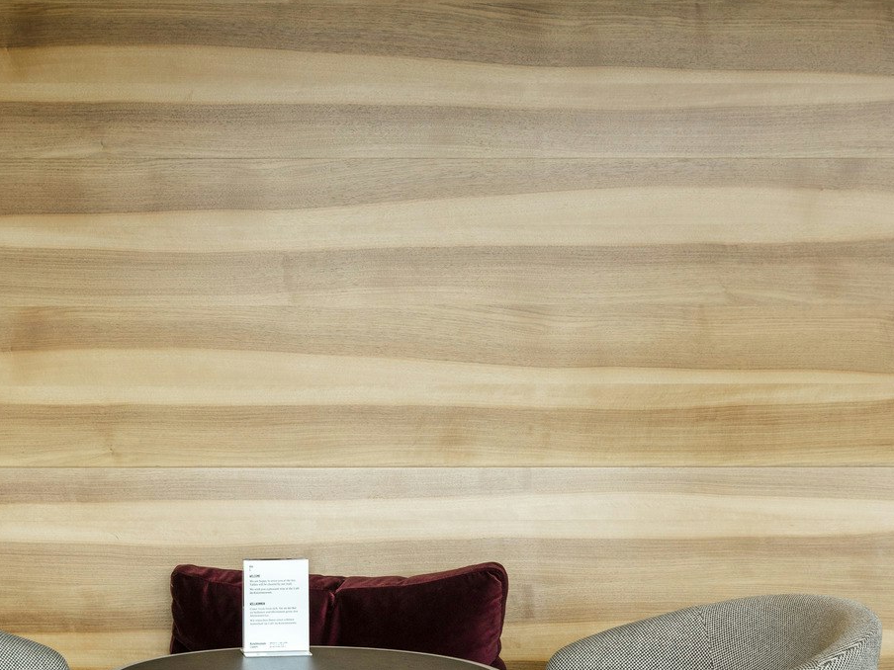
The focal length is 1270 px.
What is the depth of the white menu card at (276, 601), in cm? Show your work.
Opposite edges: (276, 560), (276, 654)
Real size: about 18.9 cm
Apparent size = 654 - 560 = 94 px
Depth = focal length * real size / apparent size = 1270 * 18.9 / 94 = 255.4 cm
